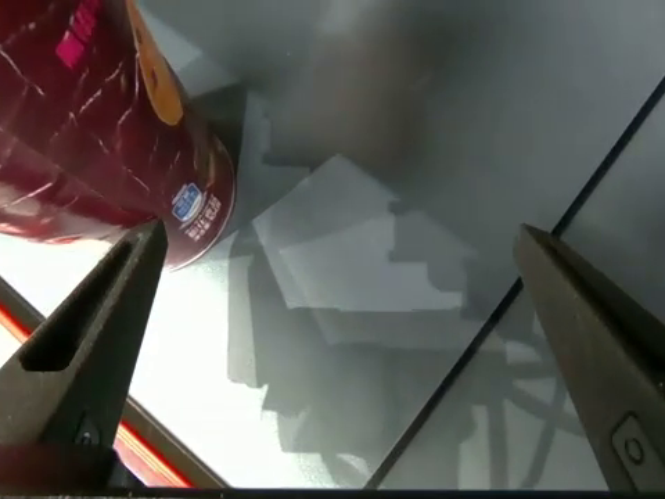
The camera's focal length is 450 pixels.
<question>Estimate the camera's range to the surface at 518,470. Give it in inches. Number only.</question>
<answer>6.6</answer>
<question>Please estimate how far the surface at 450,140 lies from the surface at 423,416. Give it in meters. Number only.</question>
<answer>0.113</answer>
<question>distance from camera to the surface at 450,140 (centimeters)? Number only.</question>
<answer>19.5</answer>
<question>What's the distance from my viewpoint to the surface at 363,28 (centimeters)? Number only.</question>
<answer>20.4</answer>
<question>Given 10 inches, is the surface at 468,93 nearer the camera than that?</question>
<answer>yep</answer>
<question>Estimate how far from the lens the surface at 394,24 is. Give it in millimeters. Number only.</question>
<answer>205</answer>
